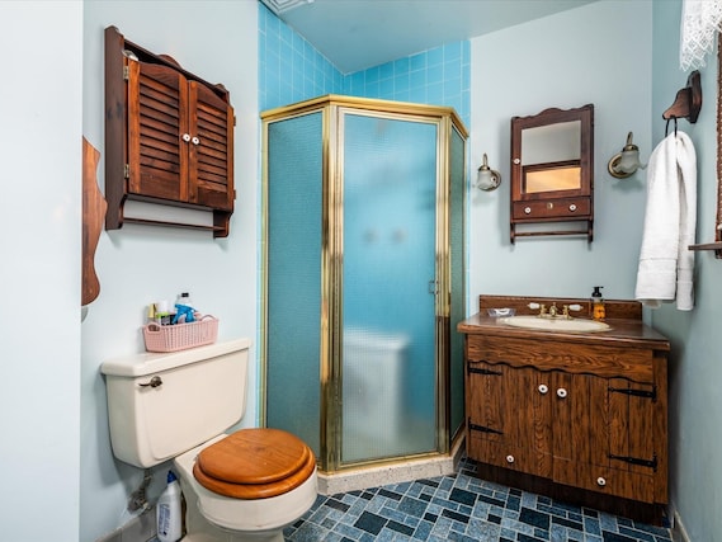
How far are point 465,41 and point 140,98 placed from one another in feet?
6.63

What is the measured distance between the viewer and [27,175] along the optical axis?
0.48 m

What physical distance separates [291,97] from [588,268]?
198 centimetres

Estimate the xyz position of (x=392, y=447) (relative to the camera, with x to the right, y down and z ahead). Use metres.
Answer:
(0.16, 0.90, 1.92)

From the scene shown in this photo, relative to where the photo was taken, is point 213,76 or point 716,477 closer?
point 716,477

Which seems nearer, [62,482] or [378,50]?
[62,482]

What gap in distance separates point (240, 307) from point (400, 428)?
3.37 ft

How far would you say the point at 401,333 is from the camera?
1.95m

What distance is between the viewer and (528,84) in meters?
2.29

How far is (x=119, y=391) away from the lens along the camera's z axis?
1.27 m

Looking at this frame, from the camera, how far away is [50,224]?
19.8 inches

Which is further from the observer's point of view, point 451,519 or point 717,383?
point 451,519

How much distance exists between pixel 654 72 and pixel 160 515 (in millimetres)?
3081

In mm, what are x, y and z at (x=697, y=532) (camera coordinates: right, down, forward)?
(1160, 904, 1343)

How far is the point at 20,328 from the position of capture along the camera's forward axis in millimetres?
476

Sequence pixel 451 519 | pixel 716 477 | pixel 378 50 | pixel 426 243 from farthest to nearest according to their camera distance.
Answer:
pixel 378 50 > pixel 426 243 > pixel 451 519 > pixel 716 477

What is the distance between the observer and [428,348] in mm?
1989

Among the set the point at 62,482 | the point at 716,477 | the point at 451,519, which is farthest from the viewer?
the point at 451,519

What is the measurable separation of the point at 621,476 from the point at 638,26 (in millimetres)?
2240

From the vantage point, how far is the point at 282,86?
2.17 metres

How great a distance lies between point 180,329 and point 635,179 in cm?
235

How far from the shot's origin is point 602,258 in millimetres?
2123

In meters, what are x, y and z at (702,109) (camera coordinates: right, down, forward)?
(1.19, -0.56, 1.36)
